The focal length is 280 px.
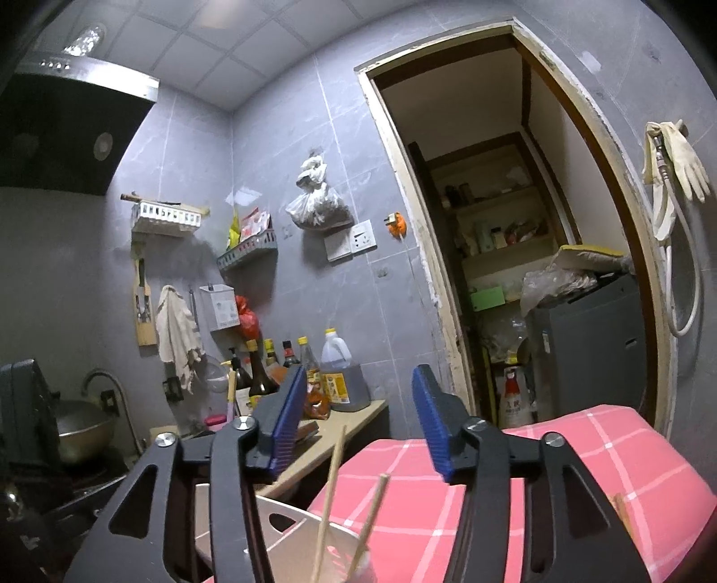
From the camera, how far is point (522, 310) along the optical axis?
45.01 inches

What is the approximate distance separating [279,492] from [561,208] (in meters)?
2.086

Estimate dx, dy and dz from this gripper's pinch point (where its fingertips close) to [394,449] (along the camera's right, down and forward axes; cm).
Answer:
(6.7, 22.4, 29.9)

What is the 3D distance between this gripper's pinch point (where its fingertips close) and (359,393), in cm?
68.2

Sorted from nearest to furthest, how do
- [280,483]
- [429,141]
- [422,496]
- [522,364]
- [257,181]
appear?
[422,496] → [280,483] → [257,181] → [522,364] → [429,141]

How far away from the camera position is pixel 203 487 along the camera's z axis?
0.179 meters

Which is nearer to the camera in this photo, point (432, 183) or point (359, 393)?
point (359, 393)

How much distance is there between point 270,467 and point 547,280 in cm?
126.7

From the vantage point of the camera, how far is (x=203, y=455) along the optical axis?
6.4cm

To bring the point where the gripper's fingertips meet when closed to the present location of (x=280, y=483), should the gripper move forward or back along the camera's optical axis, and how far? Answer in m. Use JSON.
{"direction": "forward", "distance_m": 0.257}

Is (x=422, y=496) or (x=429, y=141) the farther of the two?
(x=429, y=141)

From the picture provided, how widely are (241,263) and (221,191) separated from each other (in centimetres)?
39.5

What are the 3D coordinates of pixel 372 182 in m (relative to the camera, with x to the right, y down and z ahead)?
(0.054, -0.373, 0.821)

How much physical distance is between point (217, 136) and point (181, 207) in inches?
24.84

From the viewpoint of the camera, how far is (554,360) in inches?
34.45

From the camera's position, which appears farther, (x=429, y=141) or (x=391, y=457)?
(x=429, y=141)

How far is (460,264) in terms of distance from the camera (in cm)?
149.9

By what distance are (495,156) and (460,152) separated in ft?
0.946

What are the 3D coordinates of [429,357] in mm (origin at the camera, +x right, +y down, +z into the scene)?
(210, 164, 749)

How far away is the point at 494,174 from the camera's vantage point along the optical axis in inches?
69.21

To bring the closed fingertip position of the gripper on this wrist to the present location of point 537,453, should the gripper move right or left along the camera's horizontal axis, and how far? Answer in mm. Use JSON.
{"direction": "right", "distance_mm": 53}

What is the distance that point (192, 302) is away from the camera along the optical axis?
86.9cm

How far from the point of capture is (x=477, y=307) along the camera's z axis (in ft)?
5.645

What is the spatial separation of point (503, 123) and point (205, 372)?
7.740 feet

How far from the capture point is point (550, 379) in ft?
3.171

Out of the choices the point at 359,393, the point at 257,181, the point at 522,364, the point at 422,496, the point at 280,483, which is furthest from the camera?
the point at 522,364

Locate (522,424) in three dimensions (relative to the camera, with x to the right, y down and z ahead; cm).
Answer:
(103.0, 77.4, 134.9)
